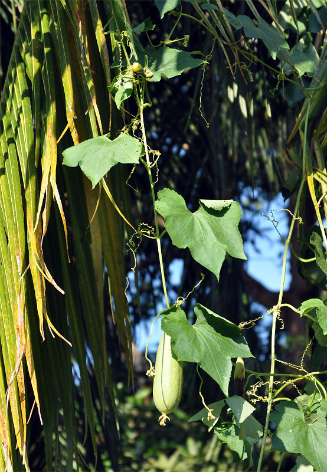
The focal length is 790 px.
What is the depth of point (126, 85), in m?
1.400
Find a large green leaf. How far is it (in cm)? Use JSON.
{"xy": [206, 341], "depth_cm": 128.7}
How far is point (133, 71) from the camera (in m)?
1.404
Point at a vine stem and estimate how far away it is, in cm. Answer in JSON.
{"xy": [153, 196], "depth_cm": 131.6}
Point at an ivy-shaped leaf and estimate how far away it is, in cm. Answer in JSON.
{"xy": [202, 228], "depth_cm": 133.9}
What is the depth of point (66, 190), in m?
1.600
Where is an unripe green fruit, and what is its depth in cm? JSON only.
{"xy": [167, 380], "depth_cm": 126.5}
